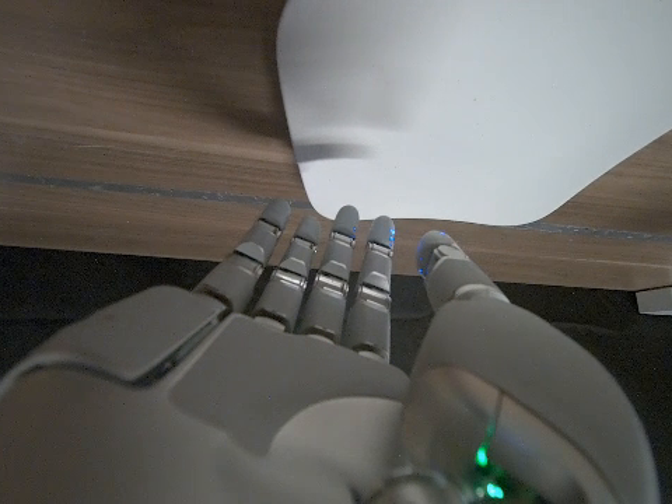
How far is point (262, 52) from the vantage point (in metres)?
0.160

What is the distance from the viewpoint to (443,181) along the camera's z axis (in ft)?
0.841

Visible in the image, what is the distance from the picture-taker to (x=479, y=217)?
32.3cm

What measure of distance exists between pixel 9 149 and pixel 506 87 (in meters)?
0.344

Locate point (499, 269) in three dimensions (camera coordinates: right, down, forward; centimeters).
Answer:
(28.1, 2.8, 52.6)

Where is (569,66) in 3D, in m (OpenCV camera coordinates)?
(0.118, -0.086, 0.157)

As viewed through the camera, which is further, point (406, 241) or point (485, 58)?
point (406, 241)

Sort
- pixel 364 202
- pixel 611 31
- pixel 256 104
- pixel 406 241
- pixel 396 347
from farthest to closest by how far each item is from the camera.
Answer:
1. pixel 396 347
2. pixel 406 241
3. pixel 364 202
4. pixel 256 104
5. pixel 611 31

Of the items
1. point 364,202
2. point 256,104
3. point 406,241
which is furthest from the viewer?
point 406,241

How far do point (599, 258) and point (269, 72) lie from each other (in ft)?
1.711

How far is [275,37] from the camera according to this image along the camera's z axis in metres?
0.152

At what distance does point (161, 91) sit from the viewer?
0.607 ft

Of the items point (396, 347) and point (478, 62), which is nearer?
point (478, 62)

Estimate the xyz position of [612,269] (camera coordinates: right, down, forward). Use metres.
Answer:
(0.459, 0.027, 0.502)

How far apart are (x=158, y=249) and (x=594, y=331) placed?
2.729 ft

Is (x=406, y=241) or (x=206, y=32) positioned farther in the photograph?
(x=406, y=241)

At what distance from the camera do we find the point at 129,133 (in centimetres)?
22.0

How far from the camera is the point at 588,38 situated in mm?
144

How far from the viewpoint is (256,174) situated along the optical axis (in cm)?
26.5

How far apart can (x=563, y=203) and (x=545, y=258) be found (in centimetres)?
19.8

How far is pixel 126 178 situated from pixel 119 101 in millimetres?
100

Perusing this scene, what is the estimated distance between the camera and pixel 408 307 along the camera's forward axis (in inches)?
23.44
